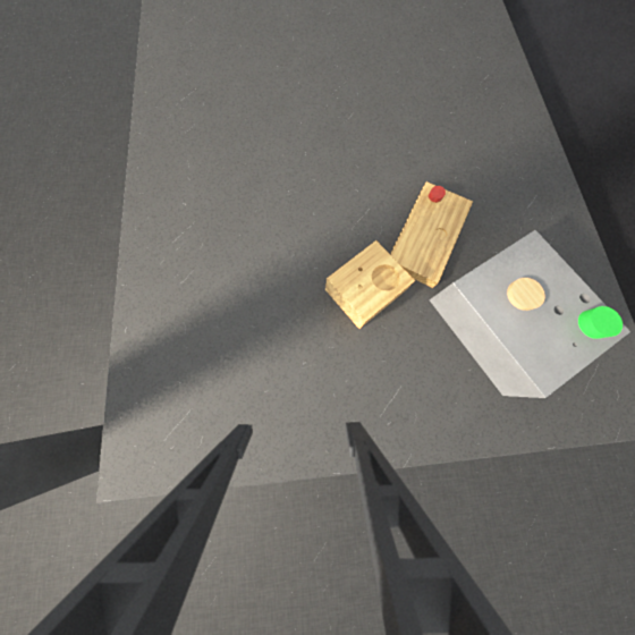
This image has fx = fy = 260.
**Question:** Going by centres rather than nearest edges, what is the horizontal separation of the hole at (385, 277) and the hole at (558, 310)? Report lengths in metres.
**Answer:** 0.201

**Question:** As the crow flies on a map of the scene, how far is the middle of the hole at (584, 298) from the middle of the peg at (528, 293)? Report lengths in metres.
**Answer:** 0.073

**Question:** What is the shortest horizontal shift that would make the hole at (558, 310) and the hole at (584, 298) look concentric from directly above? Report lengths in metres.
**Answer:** 0.038

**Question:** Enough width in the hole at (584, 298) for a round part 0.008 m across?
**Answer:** yes

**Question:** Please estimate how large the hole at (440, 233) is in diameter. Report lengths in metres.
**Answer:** 0.019

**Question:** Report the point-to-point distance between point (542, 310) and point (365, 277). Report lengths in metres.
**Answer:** 0.209

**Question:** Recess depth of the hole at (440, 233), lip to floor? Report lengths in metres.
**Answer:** 0.003

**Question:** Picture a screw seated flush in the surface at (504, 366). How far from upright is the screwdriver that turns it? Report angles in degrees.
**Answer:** 90

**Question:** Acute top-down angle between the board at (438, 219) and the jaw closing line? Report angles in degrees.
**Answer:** 62

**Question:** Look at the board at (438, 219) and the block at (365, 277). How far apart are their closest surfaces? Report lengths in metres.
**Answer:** 0.007

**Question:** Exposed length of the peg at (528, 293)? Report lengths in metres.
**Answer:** 0.007

